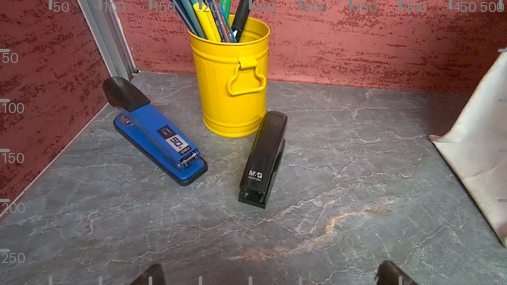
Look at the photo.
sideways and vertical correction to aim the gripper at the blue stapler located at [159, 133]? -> Left by 0.12 meters, then up by 0.00 meters.
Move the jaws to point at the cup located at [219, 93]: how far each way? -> Left by 0.06 meters, then up by 0.03 meters.
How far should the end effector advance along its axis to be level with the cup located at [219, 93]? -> About 0.19 meters.
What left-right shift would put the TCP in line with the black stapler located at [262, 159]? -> Left by 0.01 meters.
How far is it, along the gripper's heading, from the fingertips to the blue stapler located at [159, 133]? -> About 0.15 meters.
